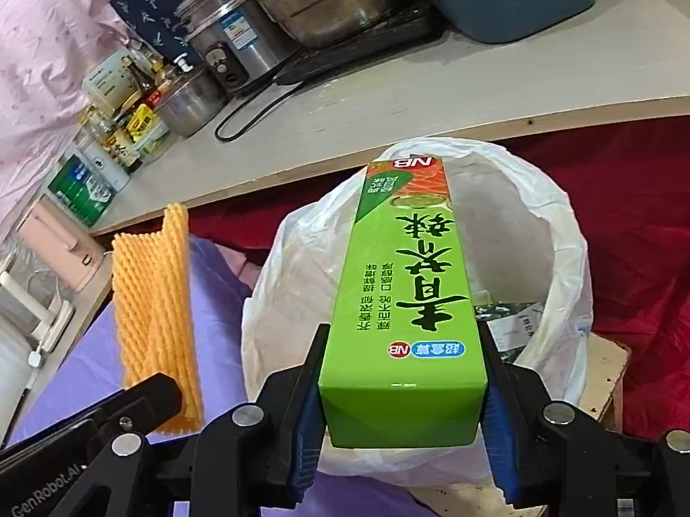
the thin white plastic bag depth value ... 34.0 cm
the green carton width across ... 3.7 cm
